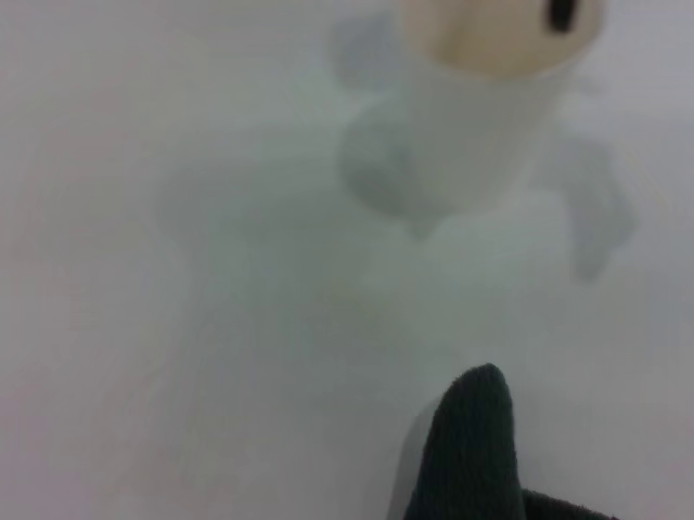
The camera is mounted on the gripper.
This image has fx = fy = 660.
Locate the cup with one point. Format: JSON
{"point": [477, 120]}
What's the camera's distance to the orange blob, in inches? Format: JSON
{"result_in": null}
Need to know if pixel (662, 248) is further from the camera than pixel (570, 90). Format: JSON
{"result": false}
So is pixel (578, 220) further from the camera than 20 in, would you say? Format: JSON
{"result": false}
